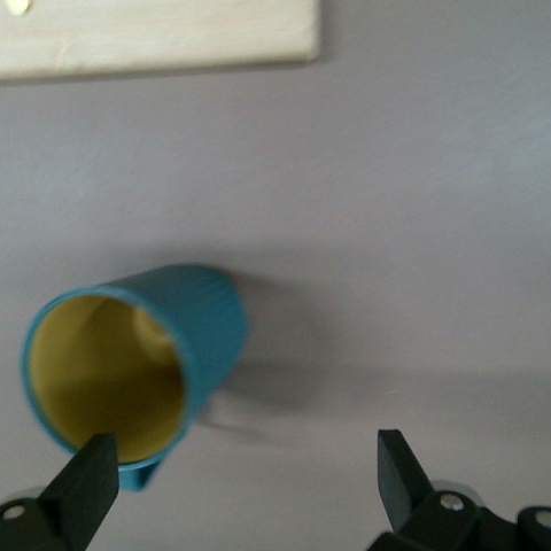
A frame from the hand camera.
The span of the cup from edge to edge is nine centimetres.
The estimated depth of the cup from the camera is twenty-seven centimetres.
